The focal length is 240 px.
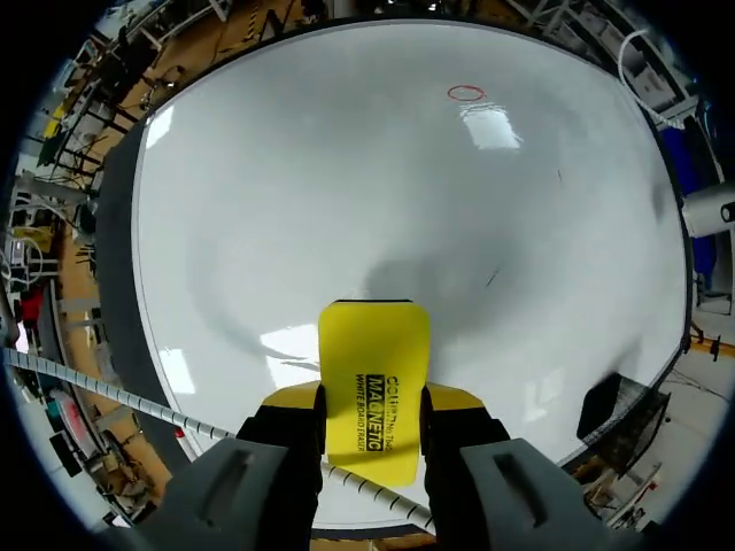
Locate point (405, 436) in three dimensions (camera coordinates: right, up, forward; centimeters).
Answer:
(1.5, -7.0, 9.2)

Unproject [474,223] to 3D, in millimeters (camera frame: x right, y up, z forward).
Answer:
(75, 43, 165)

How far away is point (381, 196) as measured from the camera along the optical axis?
0.166m

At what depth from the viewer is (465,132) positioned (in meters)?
0.162

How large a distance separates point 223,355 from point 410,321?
0.555 feet

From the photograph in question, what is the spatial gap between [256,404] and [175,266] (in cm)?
14.7

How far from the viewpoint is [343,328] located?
0.094 metres

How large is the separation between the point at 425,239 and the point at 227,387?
20.7 centimetres

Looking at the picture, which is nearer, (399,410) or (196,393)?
(399,410)

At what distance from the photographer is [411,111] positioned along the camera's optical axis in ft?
0.534

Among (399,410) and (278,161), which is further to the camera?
(278,161)

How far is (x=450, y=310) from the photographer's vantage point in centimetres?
16.7

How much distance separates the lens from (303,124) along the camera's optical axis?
16.5 centimetres

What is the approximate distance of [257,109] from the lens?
0.543 feet

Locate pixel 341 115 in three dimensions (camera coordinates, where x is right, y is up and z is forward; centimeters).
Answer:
(-2.6, 13.6, 16.4)

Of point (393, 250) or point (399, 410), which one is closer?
point (399, 410)

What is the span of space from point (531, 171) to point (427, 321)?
0.570 feet

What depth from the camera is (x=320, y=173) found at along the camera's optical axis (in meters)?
0.166

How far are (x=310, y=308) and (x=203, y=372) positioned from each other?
0.426ft

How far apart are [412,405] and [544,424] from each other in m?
0.198

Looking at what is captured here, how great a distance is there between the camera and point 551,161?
0.527 ft
